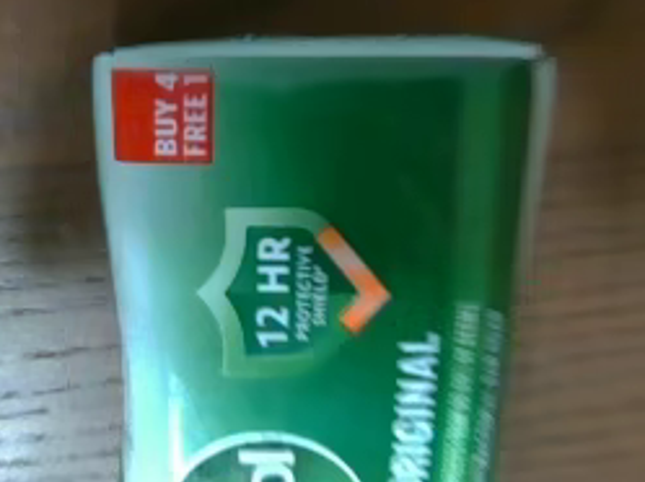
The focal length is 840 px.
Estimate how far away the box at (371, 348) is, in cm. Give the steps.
Real size ≈ 4.9 cm
Opposite edges: (125, 348), (509, 348)
Apparent size = 509 - 125 = 384 px
Depth = focal length × real size / apparent size = 840 × 4.9 / 384 = 10.7 cm
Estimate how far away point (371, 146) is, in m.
0.100
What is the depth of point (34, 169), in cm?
12.9
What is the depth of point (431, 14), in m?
0.123
